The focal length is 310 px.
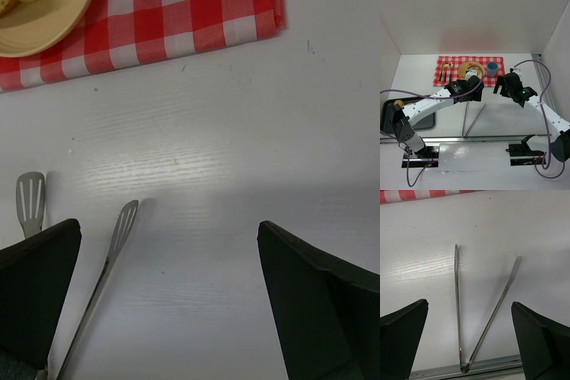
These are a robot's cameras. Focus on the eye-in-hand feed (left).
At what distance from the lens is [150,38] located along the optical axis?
29.4 centimetres

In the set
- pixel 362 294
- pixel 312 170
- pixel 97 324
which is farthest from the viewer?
pixel 97 324

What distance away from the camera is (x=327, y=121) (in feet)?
0.910

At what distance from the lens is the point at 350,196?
10.96 inches

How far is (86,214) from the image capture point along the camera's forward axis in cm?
34.3

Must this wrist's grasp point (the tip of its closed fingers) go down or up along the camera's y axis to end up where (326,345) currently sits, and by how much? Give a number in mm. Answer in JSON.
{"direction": "down", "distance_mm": 21}

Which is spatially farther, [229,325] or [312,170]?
[229,325]

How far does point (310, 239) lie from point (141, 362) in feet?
0.749

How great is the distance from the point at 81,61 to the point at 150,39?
0.075m

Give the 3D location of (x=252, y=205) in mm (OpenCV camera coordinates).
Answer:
(59, 15, 299)

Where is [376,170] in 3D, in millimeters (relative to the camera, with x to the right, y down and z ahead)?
(161, -17, 272)

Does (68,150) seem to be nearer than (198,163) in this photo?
No

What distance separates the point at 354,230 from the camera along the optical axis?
0.918 ft

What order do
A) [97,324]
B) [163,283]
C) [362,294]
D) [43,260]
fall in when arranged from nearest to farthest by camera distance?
1. [362,294]
2. [43,260]
3. [163,283]
4. [97,324]

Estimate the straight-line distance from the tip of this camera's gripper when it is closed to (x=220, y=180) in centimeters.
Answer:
16.3

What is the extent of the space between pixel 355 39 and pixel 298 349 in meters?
0.268

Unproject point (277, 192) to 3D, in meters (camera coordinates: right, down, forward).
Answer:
(0.081, 0.003, 0.293)

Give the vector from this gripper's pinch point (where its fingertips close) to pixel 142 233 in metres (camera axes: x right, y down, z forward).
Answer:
(-0.039, 0.029, 0.180)

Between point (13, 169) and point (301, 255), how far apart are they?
0.362m

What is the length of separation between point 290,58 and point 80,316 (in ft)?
1.155

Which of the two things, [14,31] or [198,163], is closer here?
[198,163]

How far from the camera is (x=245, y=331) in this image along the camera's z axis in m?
0.312

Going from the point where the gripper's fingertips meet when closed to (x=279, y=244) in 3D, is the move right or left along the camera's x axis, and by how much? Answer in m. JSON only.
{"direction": "right", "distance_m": 0.044}

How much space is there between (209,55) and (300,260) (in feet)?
0.825

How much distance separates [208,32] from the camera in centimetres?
28.2

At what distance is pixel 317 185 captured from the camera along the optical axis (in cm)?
28.4

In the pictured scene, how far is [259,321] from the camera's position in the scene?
1.009 feet
